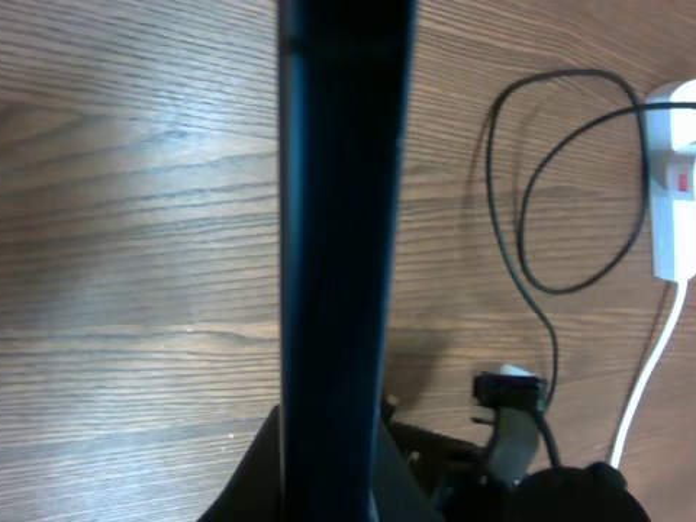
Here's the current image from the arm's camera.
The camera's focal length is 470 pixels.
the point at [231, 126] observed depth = 281 mm
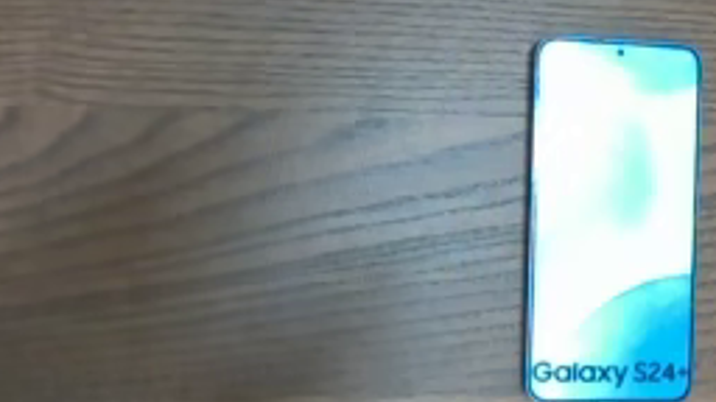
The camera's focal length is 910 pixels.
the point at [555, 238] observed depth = 385 mm
